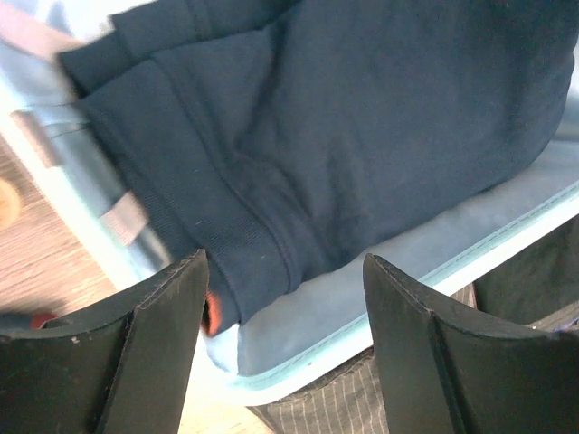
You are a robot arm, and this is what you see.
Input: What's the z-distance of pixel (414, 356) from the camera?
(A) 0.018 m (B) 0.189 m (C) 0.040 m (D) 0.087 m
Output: (D)
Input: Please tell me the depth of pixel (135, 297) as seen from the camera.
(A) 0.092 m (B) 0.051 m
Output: (A)
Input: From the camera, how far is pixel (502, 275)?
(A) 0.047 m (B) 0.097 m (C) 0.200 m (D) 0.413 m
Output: (D)
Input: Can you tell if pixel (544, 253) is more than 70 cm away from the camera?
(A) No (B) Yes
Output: (A)
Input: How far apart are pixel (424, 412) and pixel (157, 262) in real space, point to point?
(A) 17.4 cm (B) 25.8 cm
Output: (A)
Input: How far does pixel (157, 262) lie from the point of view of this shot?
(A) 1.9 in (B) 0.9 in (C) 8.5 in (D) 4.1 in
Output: (C)
